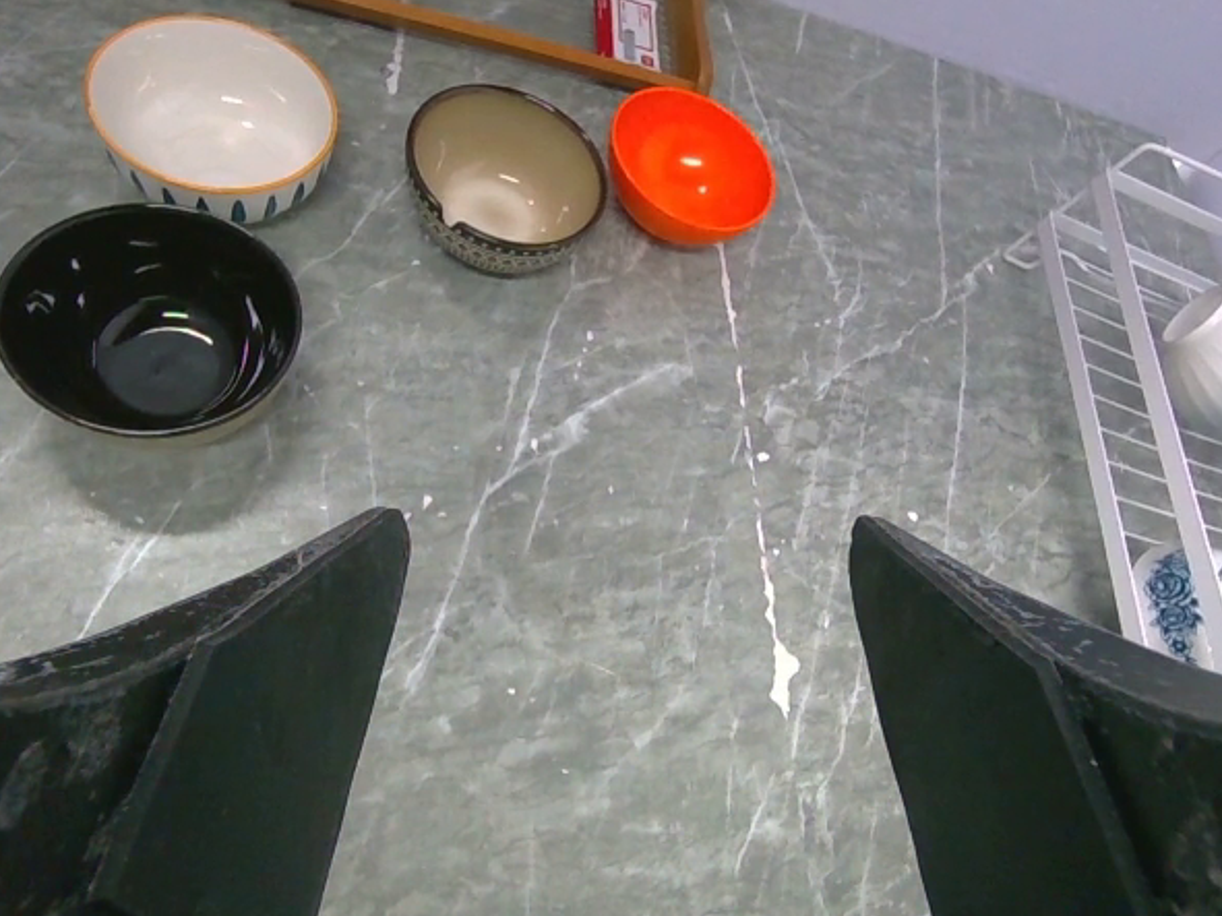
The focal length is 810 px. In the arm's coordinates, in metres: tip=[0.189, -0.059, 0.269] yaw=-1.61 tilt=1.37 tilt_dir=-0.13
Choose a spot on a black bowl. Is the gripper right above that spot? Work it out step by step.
Black bowl: at (147, 319)
Where the gripper would land: (408, 718)
Offset right in the picture ≈ -0.144 m
Offset up in the picture ≈ 0.161 m
Picture right, in the arm's axes = (cos(yaw), sin(yaw)) = (cos(-1.61), sin(-1.61)) = (-0.039, -0.999)
Picture up, in the arm's axes = (-sin(yaw), cos(yaw)) = (0.999, -0.039)
Move = offset right × picture right + offset up × picture up = -0.144 × (-0.039, -0.999) + 0.161 × (0.999, -0.039) = (0.166, 0.138) m
Target = tip + move = (0.189, -0.059) + (0.166, 0.138) = (0.355, 0.079) m
Distance to move = √(0.166² + 0.138²) = 0.216 m
Lined up (within 0.02 m)? 0.216 ≥ 0.02, so no
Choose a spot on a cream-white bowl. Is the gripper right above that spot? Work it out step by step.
Cream-white bowl: at (211, 112)
Where the gripper would land: (408, 718)
Offset right in the picture ≈ -0.150 m
Offset up in the picture ≈ 0.296 m
Picture right, in the arm's axes = (cos(yaw), sin(yaw)) = (cos(-1.61), sin(-1.61)) = (-0.039, -0.999)
Picture up, in the arm's axes = (-sin(yaw), cos(yaw)) = (0.999, -0.039)
Move = offset right × picture right + offset up × picture up = -0.150 × (-0.039, -0.999) + 0.296 × (0.999, -0.039) = (0.302, 0.138) m
Target = tip + move = (0.189, -0.059) + (0.302, 0.138) = (0.491, 0.079) m
Distance to move = √(0.302² + 0.138²) = 0.332 m
Lined up (within 0.02 m)? 0.332 ≥ 0.02, so no
